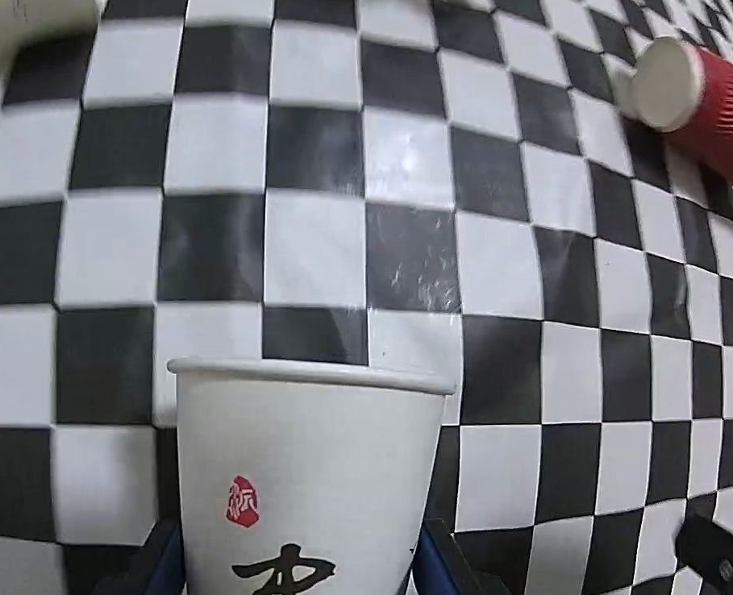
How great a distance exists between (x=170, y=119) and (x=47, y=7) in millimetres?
80

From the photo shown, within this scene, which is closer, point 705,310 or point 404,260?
point 404,260

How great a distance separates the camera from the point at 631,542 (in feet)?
0.68

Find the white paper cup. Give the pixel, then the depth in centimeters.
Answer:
(306, 545), 8.1 centimeters

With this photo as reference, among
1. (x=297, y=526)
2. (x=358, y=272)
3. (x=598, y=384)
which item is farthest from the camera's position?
(x=598, y=384)

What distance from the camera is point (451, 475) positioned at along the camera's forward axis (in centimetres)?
18.3

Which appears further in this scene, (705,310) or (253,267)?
(705,310)

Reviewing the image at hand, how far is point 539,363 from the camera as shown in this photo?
0.20 metres

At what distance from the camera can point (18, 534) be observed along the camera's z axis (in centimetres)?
13.2

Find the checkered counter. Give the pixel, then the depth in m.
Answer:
[212, 272], 0.170 m

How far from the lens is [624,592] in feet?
0.66

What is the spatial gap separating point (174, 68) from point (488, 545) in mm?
236

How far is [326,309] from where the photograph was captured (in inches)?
7.07

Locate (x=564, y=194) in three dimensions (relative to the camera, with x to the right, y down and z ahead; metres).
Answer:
(0.095, -0.052, 0.222)

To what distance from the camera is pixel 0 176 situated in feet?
0.50

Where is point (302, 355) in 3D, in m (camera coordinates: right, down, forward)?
(-0.023, 0.020, 0.174)

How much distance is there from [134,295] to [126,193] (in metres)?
0.04

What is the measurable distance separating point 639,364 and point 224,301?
197mm

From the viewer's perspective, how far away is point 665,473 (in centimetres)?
21.9
